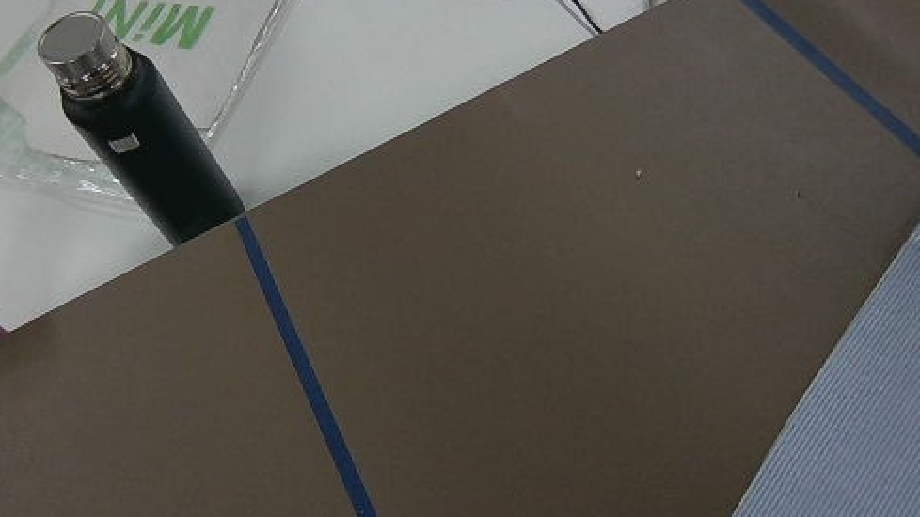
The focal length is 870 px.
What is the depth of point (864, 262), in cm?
50.9
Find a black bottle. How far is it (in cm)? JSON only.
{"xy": [147, 147], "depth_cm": 61.3}
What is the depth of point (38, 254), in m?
0.780
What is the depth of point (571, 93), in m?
0.623
